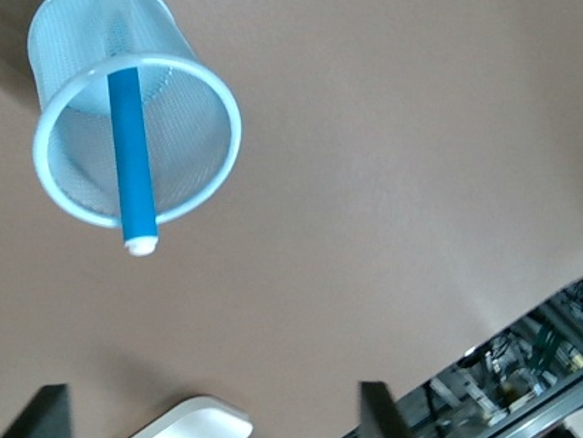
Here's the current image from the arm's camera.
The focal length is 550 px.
how far forward along the approach axis is the blue cup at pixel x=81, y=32 relative to the finger tips
(A) 9.4 cm (B) 2.4 cm (C) 18.6 cm (D) 4.7 cm
A
need to line up on the blue marker, how much each way
(A) 4.4 cm to the right, 6.6 cm up (B) 4.4 cm to the left, 6.6 cm down (C) 4.4 cm to the left, 6.6 cm up (D) 4.4 cm to the right, 6.6 cm down
C
Forward gap along the tool axis between gripper tips and the blue marker?
(A) 30.1 cm (B) 53.9 cm (C) 9.4 cm (D) 16.8 cm
C
